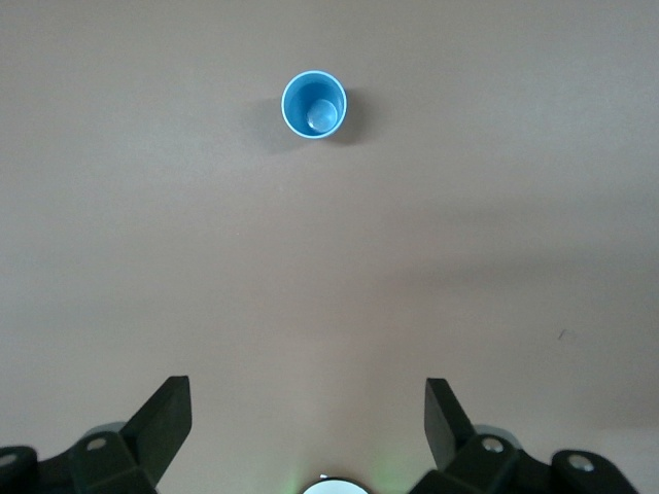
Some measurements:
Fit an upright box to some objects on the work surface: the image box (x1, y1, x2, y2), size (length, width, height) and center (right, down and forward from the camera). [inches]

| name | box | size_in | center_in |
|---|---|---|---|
| blue plastic cup | [281, 70, 347, 139] | [3.2, 2.8, 3.3] | [-0.7, -7.4, 21.1] |

